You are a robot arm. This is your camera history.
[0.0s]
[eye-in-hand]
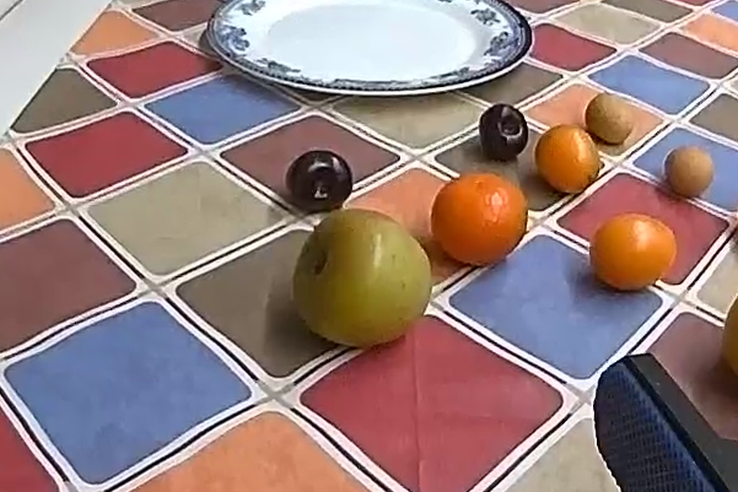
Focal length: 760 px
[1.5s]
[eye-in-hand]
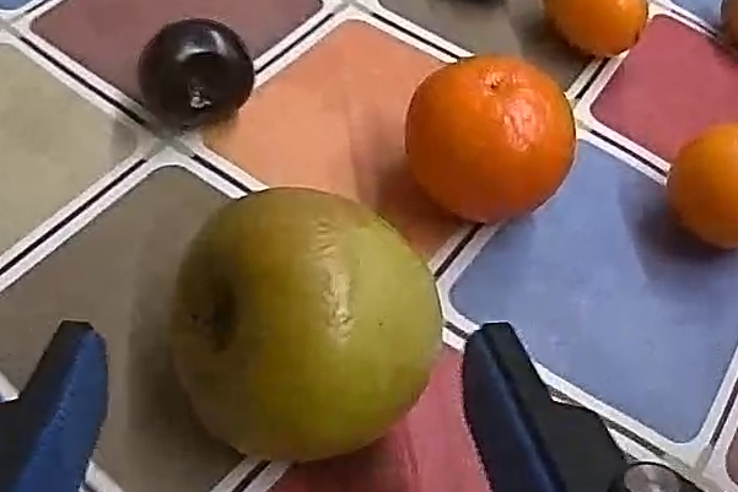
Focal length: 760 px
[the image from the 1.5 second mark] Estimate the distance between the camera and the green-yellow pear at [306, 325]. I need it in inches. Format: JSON {"answer_in": 4.4}
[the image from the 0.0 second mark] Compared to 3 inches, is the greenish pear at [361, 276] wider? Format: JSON {"answer": false}
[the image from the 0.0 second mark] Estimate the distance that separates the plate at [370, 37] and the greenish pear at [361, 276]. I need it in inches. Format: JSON {"answer_in": 11.3}
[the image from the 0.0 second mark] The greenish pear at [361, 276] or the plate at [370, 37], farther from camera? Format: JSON {"answer": "plate"}
